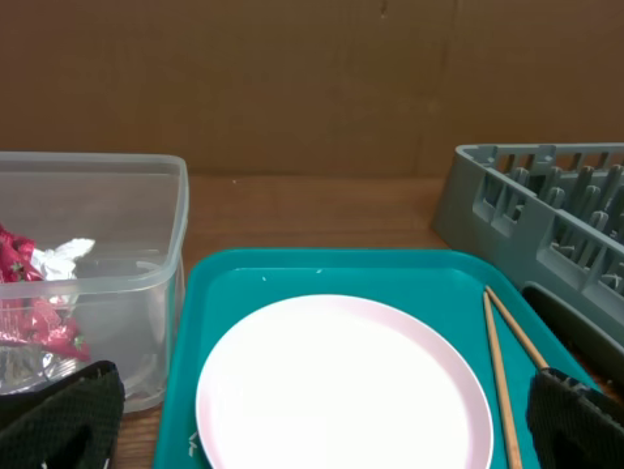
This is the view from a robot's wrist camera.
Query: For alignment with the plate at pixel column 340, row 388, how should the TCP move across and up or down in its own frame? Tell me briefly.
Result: Move 0.9 cm right and 15.1 cm down.
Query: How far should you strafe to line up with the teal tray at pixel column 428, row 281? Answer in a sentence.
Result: In the left-right direction, the teal tray at pixel column 428, row 281 is displaced from the claw by 10.0 cm right.
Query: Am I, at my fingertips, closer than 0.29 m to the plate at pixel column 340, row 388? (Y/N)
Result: Y.
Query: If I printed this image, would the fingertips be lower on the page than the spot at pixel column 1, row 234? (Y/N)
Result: Y.
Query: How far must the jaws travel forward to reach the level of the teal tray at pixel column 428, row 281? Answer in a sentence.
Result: Only counting the approach direction, the teal tray at pixel column 428, row 281 is forward of the fingertip plane by 28.9 cm.
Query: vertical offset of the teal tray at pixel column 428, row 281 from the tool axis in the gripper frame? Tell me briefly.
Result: Move 15.5 cm down.
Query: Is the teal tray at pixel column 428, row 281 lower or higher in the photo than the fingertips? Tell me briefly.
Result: The teal tray at pixel column 428, row 281 is higher in the photo.
